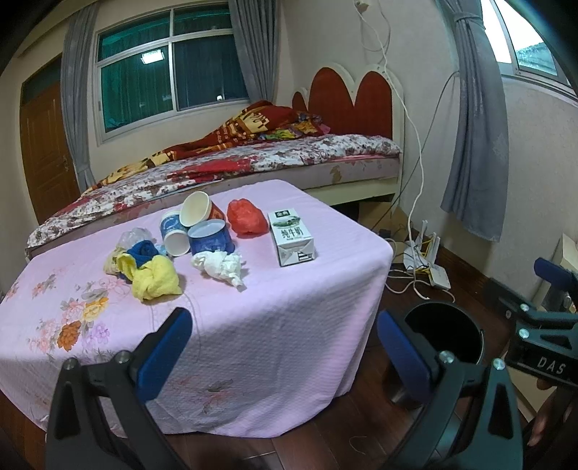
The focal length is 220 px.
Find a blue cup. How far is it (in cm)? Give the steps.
Position in the image: (209, 235)
Edges: (188, 237), (230, 236)
Size in the image = √((230 − 188)² + (237 − 236)²) = 42 px
True size ≈ 7.1 cm
Depth = focal length × true size / size in the image = 220 × 7.1 / 42 = 37.2 cm
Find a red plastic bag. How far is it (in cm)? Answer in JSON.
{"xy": [247, 221], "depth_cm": 40.7}
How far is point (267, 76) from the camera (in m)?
1.77
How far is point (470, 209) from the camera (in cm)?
59.3
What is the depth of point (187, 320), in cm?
10.5
